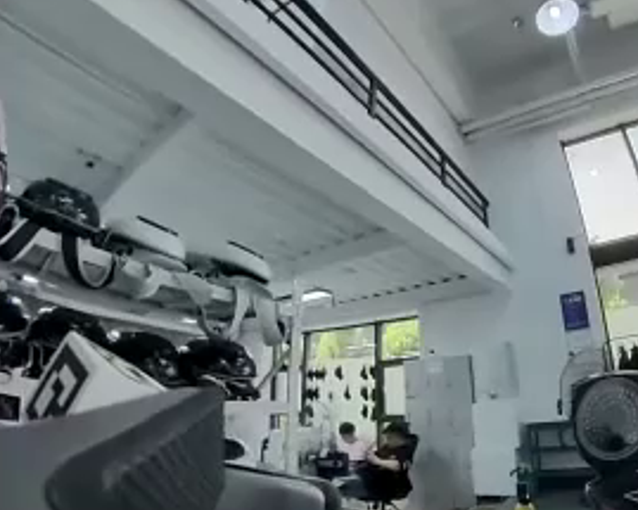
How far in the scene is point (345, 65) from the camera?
9.200ft

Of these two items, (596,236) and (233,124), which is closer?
(233,124)

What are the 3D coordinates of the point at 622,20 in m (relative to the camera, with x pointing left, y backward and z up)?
(-3.617, -2.827, 3.072)

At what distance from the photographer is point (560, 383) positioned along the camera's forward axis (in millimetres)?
3326

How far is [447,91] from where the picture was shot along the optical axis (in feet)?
14.74

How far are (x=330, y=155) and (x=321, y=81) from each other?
0.43 metres

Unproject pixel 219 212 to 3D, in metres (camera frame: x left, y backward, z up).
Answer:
(0.867, -3.208, 0.357)

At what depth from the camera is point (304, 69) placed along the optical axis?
187.3cm

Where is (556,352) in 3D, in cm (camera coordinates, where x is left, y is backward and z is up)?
(-267.4, -347.3, -122.3)

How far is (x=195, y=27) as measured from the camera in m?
1.49

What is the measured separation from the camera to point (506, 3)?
3.66 m

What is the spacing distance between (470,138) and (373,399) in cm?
431.7

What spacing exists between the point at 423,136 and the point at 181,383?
10.440 feet

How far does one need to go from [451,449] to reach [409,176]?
10.357 ft

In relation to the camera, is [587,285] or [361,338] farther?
[361,338]

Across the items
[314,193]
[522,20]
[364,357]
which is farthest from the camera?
[364,357]

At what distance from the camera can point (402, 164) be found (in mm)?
2506

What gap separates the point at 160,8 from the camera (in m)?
1.36

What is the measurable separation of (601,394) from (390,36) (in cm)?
426.0

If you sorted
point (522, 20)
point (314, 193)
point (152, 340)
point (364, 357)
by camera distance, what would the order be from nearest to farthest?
1. point (152, 340)
2. point (314, 193)
3. point (522, 20)
4. point (364, 357)

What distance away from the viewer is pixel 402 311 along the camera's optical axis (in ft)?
16.95

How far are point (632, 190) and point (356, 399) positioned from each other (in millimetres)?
5141

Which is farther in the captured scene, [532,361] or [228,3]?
[532,361]
